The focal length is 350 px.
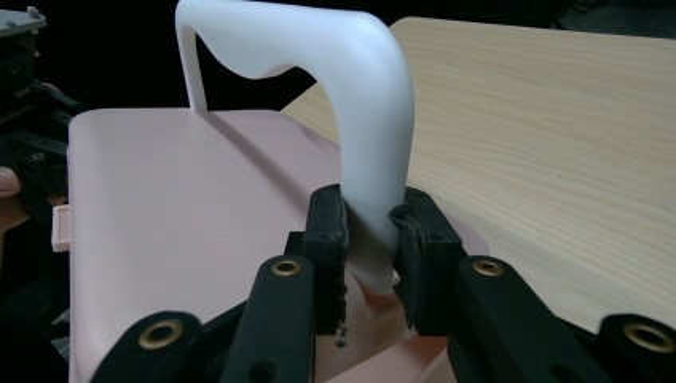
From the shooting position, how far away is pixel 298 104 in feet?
1.964

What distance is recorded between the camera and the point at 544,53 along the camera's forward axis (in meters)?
0.455

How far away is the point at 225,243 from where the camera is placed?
11.8 cm

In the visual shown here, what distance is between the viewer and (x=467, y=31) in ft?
1.837

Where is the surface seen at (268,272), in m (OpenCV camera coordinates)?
(-0.014, 0.016, 0.070)

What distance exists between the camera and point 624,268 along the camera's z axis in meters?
0.260

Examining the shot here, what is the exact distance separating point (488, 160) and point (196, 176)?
31.1 centimetres

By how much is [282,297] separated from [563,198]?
333mm

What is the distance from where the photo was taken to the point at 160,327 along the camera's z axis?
0.190 feet

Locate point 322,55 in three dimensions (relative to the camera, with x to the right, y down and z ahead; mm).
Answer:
(-3, -32, 80)

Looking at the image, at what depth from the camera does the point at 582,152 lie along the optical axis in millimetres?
337

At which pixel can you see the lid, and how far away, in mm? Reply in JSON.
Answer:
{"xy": [174, 208], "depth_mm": 140}

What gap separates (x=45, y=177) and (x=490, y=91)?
1.520ft

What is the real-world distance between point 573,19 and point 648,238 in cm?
170.9

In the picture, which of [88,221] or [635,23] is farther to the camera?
[635,23]

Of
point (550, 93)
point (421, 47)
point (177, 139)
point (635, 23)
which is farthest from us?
point (635, 23)

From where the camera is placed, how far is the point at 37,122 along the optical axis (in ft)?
0.769

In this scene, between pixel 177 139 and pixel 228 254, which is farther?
pixel 177 139
